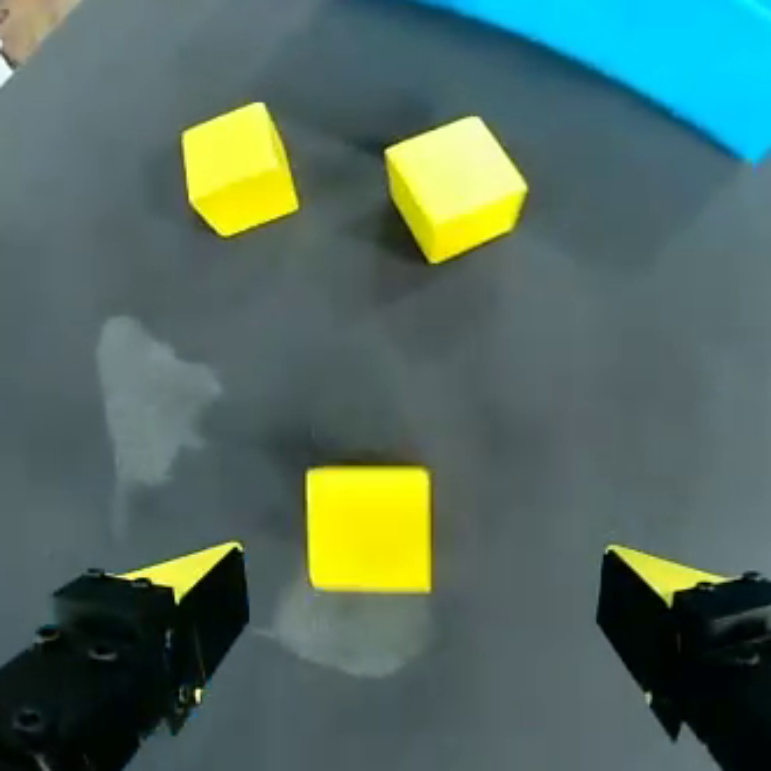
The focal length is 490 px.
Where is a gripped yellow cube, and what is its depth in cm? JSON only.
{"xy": [364, 513], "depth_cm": 11.6}
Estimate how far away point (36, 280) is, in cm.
16.0
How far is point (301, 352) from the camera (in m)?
0.154
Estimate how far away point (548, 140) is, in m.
0.167
